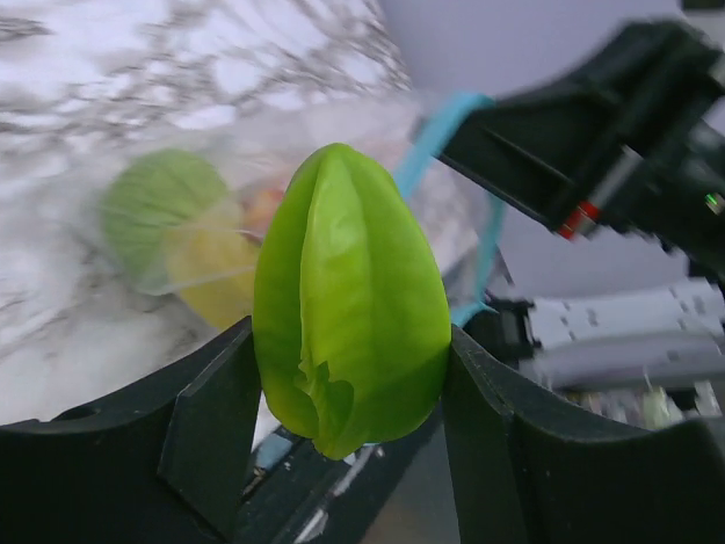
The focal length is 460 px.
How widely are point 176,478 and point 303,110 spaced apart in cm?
53.4

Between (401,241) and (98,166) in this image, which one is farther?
(98,166)

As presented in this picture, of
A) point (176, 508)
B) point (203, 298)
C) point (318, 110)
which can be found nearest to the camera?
point (176, 508)

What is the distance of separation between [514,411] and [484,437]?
0.01 m

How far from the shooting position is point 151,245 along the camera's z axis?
308 millimetres

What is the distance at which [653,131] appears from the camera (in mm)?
203

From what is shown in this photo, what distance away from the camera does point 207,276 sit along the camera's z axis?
0.28m

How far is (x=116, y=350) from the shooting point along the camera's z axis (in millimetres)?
335

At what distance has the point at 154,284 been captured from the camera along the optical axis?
13.26 inches

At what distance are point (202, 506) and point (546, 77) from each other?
2.528ft

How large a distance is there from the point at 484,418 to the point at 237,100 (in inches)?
18.76

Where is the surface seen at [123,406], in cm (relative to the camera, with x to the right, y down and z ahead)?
(-4.1, 2.3, 7.8)

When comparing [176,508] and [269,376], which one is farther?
[269,376]

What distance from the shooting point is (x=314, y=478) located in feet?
1.44

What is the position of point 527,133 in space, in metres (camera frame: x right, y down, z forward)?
(0.078, -0.066, 0.215)

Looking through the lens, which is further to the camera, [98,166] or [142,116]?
[142,116]

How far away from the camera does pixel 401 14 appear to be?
0.78 m

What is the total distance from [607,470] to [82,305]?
14.17 inches

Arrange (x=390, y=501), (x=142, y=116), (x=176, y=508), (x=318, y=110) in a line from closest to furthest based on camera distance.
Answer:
(x=176, y=508)
(x=142, y=116)
(x=390, y=501)
(x=318, y=110)

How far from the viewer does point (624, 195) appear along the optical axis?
0.21 m

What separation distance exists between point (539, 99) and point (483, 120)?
0.03m

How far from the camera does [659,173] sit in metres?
0.20

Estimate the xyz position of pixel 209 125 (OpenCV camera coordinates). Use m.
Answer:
(-0.150, -0.144, 0.448)
